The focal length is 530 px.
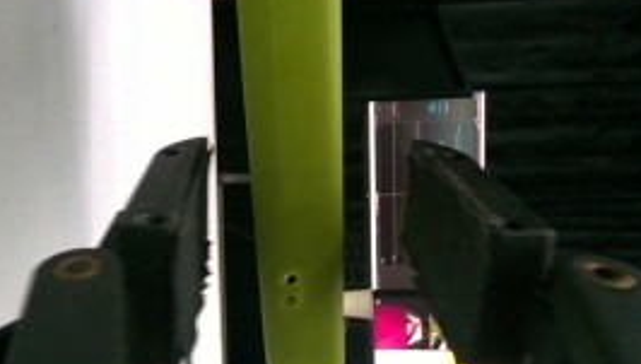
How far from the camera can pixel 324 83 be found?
8.2 centimetres

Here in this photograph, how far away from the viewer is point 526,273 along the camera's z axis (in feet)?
0.24

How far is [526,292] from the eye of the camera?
0.08 meters

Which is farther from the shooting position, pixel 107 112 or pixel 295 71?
pixel 107 112

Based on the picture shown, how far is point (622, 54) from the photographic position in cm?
186.4

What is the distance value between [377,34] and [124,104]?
49.79 inches

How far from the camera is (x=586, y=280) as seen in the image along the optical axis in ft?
0.22

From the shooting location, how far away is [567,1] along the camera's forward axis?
183.1 centimetres

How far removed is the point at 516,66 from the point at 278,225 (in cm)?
191.3

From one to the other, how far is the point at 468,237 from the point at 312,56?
35 mm

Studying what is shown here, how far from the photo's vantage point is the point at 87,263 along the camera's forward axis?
62 mm

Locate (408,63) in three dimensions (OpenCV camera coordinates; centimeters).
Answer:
(22.5, -31.0, 138.6)

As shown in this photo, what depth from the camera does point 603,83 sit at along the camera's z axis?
6.149 ft

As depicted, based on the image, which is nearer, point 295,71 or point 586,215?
point 295,71

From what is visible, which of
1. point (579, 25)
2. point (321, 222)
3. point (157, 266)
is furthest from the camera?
point (579, 25)

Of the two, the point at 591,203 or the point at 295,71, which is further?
the point at 591,203

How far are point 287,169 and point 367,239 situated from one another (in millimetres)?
1297

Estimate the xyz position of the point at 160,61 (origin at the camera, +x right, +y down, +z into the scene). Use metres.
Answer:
(-0.096, -0.072, 0.298)

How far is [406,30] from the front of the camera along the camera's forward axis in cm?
144.9

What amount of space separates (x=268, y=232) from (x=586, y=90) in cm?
201.7

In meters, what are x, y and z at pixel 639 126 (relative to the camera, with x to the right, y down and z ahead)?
(1.074, -0.194, 1.907)

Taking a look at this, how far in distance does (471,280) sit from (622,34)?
2096mm

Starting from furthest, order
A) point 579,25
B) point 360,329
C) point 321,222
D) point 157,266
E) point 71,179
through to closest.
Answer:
point 579,25, point 360,329, point 71,179, point 321,222, point 157,266
